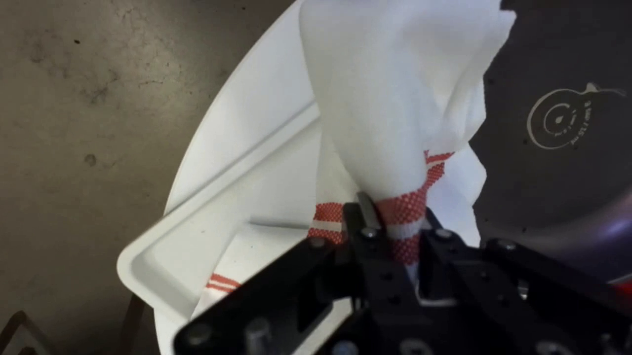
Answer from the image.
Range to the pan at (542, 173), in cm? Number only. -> 36.5
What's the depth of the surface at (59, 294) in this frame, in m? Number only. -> 1.289
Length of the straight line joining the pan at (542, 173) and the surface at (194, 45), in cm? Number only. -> 92.5
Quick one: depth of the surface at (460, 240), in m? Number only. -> 0.128
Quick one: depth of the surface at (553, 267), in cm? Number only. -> 11.2
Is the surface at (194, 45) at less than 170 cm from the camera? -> yes
